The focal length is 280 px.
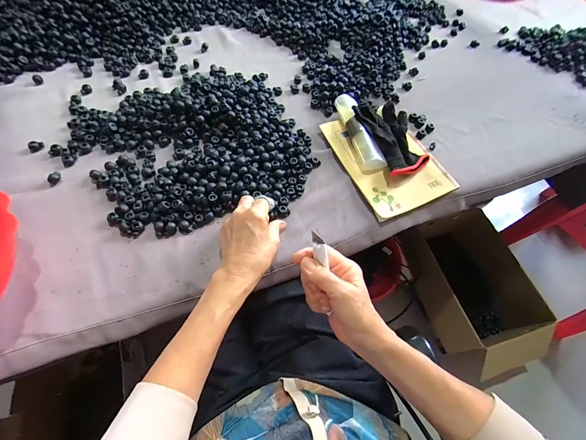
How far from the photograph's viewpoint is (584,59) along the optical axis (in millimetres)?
666

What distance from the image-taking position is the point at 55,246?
37.2 centimetres

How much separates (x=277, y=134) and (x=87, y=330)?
1.226 feet

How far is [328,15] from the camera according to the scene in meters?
0.676

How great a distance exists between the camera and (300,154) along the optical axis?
1.502 feet

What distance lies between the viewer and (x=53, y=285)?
0.347m

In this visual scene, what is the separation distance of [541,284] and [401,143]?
1181mm

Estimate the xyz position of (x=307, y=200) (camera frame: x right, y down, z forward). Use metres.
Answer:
(0.022, -0.030, 0.439)

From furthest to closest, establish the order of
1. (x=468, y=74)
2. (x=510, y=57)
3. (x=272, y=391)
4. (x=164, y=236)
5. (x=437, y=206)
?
(x=510, y=57) > (x=468, y=74) > (x=437, y=206) > (x=164, y=236) > (x=272, y=391)

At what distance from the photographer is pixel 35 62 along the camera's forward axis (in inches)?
21.10

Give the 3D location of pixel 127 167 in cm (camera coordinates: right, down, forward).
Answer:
(-25.1, -7.9, 42.9)

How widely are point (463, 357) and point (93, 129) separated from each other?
958mm

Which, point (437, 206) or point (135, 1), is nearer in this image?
point (437, 206)

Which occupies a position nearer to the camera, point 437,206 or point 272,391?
point 272,391

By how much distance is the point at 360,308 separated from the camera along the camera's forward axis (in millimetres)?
288

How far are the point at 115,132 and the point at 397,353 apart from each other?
1.670 feet

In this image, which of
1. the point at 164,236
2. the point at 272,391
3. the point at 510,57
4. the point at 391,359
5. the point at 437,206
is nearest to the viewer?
the point at 391,359

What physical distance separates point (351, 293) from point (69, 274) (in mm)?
347

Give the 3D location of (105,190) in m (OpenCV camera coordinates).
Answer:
(-0.277, -0.043, 0.416)

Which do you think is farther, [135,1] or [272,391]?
[135,1]

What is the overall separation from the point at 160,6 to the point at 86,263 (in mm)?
609

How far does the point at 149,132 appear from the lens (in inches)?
18.02

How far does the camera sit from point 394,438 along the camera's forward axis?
12.14 inches
